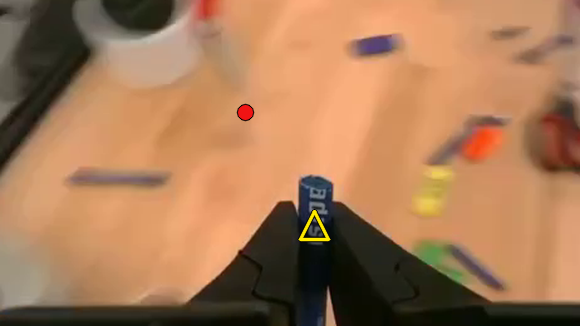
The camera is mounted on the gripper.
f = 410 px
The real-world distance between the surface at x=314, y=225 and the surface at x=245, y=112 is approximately 33.2 cm.
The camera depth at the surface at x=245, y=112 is 41.5 cm.
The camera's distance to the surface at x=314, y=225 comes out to 9.4 cm.
